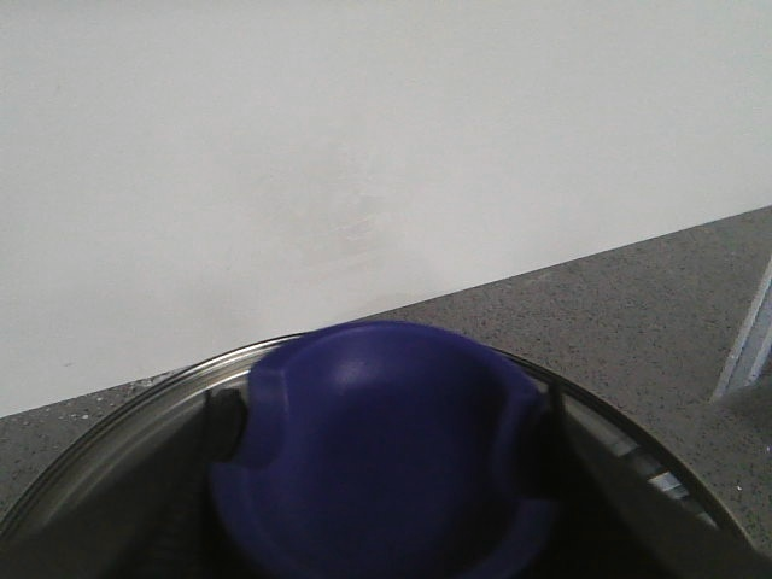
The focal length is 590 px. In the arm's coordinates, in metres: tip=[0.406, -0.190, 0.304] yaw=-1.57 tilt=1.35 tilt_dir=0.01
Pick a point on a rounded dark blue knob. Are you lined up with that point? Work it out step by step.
Rounded dark blue knob: pixel (380, 452)
Going straight down, the gripper lands at: (384, 434)
Offset right in the image ≈ 0.000 m
Offset up in the image ≈ -0.004 m
Image right, in the arm's axes = (cos(yaw), sin(yaw)) = (cos(-1.57), sin(-1.57)) = (0.001, -1.000)
Image up, in the arm's axes = (-sin(yaw), cos(yaw)) = (1.000, 0.001)
Move = offset right × image right + offset up × image up = 0.000 × (0.001, -1.000) + (-0.004) × (1.000, 0.001) = (-0.004, 0.000) m
Goal = tip + move = (0.406, -0.190) + (-0.004, 0.000) = (0.402, -0.190) m
Length of the move = √((-0.004)² + 0.000²) = 0.004 m
Lined up (within 0.02 m)? 0.004 < 0.02, so yes
